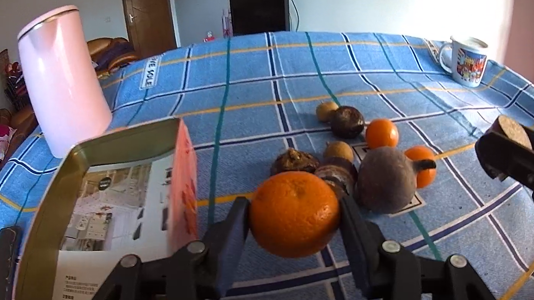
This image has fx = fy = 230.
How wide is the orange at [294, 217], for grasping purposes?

4.2 cm.

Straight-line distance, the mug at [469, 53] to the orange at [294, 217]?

48.4 cm.

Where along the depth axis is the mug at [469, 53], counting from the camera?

34.9 cm.

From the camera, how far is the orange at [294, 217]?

10.0 cm.

